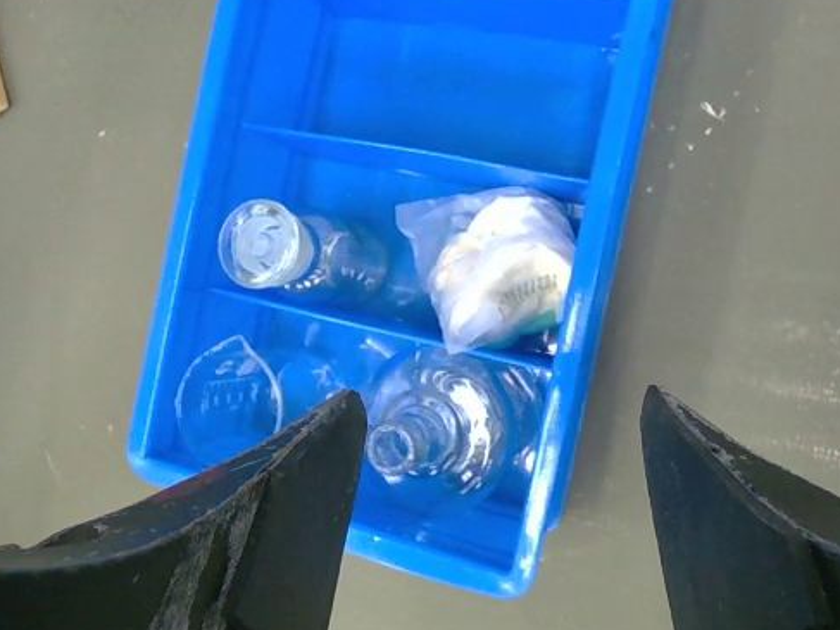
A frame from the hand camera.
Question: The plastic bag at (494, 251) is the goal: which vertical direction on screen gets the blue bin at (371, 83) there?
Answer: down

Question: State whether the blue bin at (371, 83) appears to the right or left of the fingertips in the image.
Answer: left

